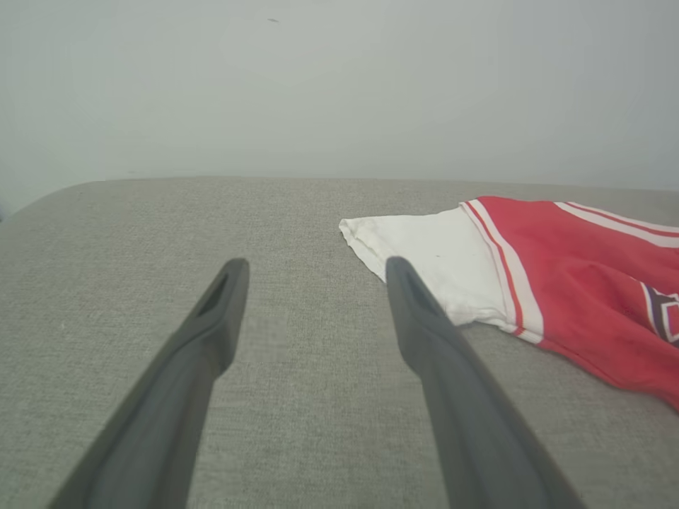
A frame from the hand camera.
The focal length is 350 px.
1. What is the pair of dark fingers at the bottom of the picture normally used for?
They are normally used for grasping and holding objects.
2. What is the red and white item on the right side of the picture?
A piece of clothing or fabric
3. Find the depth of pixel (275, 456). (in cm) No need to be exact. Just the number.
16
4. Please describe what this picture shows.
The picture shows two dark gripper fingers above a grey surface, with a red and white fabric item lying to the right and a plain pale wall behind.
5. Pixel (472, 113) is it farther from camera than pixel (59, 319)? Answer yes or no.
yes
